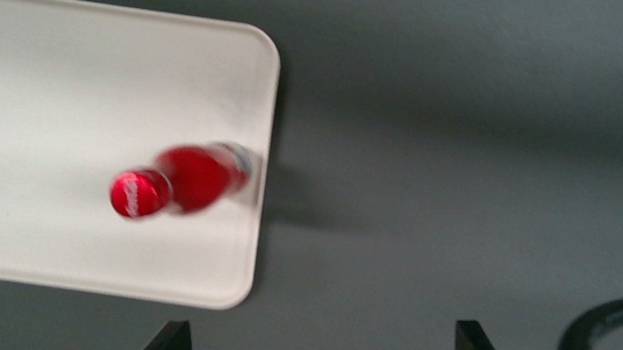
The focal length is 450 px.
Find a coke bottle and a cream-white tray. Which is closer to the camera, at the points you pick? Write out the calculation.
Coke bottle: pixel (185, 178), depth ≈ 28.9 cm
Cream-white tray: pixel (73, 83), depth ≈ 42.5 cm
Depths: 28.9 < 42.5
Closer: coke bottle
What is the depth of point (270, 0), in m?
0.420
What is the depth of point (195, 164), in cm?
30.3
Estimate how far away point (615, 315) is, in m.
0.137
